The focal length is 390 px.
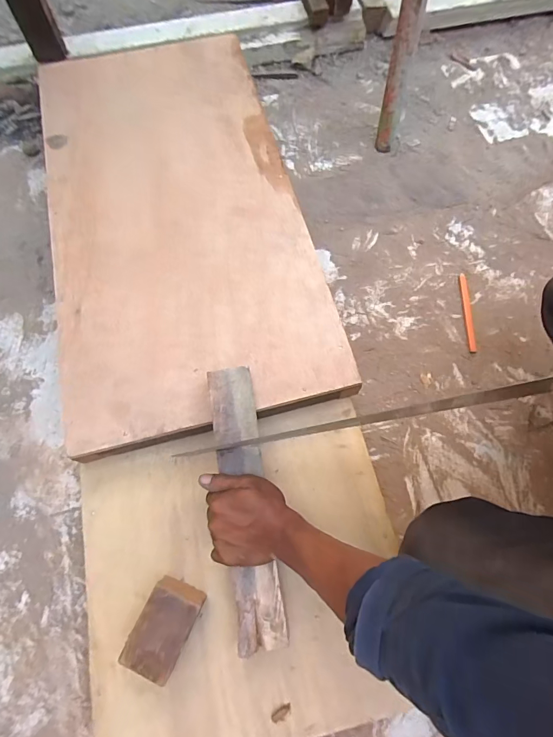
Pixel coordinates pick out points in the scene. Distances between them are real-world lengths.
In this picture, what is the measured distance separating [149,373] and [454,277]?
0.566m

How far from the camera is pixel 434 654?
229 mm

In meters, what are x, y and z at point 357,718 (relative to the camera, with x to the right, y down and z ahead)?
(0.094, 0.405, 0.448)

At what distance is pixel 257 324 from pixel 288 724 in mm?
489

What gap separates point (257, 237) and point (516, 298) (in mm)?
484

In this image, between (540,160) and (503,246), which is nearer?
(503,246)

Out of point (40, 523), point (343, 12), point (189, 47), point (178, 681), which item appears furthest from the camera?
point (343, 12)

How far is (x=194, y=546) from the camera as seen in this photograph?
20.02 inches

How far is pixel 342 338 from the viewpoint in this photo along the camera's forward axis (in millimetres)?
557

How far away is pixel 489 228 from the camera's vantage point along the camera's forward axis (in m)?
0.760

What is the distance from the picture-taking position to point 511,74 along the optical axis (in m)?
0.926

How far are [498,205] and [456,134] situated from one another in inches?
8.12

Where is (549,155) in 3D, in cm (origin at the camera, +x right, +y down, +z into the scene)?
(58.6, -45.9, 83.0)

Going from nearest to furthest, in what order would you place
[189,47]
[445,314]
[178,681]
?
[178,681] → [445,314] → [189,47]

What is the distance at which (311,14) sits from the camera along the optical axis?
35.45 inches

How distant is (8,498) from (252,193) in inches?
24.47

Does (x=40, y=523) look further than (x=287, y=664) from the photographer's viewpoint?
Yes

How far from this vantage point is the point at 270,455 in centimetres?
54.6

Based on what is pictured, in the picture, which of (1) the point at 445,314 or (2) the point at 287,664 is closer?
(2) the point at 287,664

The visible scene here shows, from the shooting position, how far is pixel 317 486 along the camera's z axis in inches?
21.06

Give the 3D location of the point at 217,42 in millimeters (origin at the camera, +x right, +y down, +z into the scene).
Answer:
(-122, -678, 804)

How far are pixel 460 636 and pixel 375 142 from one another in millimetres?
879

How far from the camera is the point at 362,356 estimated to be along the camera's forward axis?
2.177 feet
